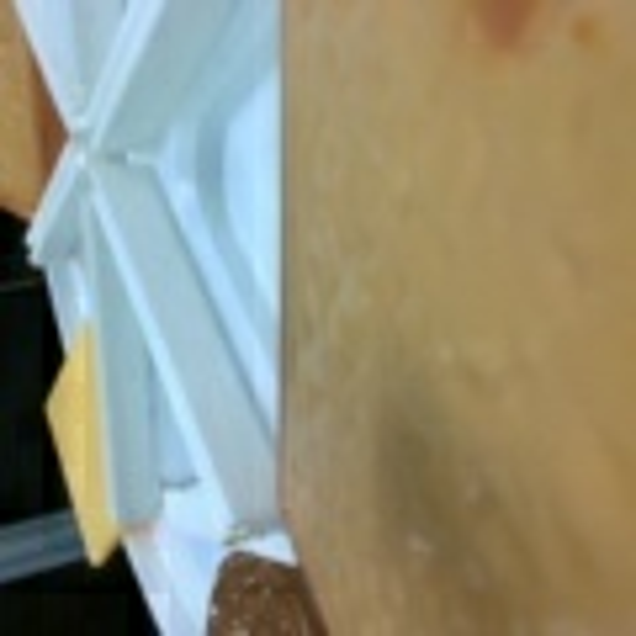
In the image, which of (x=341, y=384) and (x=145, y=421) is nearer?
(x=341, y=384)

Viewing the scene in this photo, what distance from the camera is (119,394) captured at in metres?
0.18

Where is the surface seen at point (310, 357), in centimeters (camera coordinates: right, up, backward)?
(-0.4, -0.2, -9.3)

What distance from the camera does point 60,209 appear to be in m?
0.20

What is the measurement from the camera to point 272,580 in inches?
5.99

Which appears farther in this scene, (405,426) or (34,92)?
(34,92)

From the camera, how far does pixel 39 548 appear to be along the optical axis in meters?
0.50

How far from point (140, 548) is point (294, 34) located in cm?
19.3

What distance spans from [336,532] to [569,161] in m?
0.06

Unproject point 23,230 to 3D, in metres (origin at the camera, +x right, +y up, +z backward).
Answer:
(-0.243, 0.086, -0.618)

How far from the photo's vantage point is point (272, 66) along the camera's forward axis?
12.3 centimetres

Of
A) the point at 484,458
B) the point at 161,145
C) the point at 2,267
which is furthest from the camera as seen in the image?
the point at 2,267

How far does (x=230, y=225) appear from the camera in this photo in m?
0.15

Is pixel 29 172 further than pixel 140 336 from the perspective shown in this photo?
Yes

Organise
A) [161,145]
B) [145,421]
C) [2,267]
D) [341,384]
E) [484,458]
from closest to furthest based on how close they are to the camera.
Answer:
1. [484,458]
2. [341,384]
3. [161,145]
4. [145,421]
5. [2,267]

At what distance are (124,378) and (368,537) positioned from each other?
0.12m

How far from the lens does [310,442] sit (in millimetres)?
96

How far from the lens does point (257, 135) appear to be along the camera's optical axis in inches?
5.28

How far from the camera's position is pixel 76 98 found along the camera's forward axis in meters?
0.15

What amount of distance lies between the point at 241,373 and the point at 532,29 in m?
0.10

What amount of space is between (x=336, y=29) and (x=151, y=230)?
83 millimetres

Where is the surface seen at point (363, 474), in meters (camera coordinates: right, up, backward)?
(0.002, -0.013, -0.078)

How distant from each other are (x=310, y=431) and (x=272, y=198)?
0.05m
